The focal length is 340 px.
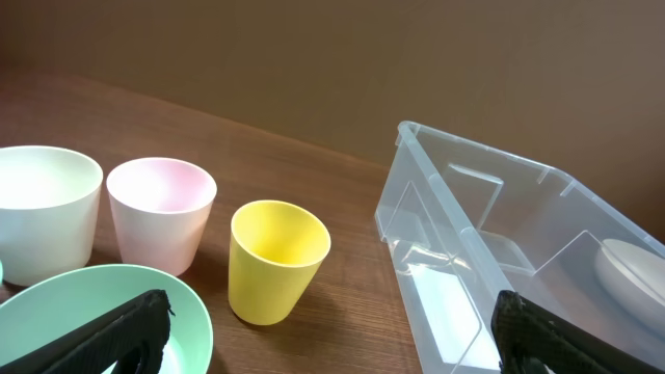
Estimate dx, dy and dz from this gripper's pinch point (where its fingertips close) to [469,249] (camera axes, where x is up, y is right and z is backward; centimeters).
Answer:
(-0.9, 9.5, -13.8)

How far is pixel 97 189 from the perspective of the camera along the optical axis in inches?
9.26

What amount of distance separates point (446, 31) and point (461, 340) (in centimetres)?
44.3

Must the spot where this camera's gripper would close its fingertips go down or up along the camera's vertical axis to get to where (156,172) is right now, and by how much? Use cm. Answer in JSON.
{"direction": "up", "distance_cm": 4.6}

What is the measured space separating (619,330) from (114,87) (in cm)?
77.2

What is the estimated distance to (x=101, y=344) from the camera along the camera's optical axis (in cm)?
6.9

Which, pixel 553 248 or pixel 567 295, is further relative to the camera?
pixel 553 248

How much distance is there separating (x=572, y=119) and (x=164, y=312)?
72.0 centimetres

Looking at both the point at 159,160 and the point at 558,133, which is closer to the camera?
the point at 159,160

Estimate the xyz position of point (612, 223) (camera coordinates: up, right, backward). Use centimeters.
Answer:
(-4.4, 33.6, -40.1)

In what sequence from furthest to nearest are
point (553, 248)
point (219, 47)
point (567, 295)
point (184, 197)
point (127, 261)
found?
point (219, 47), point (553, 248), point (567, 295), point (184, 197), point (127, 261)

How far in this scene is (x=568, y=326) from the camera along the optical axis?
0.231ft

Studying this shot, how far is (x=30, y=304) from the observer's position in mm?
196

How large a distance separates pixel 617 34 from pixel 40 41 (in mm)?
912

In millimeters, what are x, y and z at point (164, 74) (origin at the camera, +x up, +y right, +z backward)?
(187, -278, -553)

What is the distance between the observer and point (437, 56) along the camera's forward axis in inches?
21.47

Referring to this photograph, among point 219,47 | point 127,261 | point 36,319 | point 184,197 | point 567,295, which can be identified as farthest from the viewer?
point 219,47

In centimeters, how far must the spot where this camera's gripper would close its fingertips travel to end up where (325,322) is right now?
22.4

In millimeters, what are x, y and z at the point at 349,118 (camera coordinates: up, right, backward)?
(122, 29, -600)

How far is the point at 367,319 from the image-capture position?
0.32 m

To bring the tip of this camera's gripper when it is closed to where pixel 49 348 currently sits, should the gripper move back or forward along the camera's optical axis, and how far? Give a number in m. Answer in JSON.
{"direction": "back", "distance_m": 0.033}

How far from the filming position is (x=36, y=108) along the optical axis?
0.44 meters

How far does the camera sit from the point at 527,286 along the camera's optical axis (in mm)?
451

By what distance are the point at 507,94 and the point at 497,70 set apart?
0.05 m

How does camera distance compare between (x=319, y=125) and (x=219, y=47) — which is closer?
(x=219, y=47)

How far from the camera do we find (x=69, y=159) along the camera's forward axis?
0.832 feet

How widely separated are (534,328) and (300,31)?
1.749ft
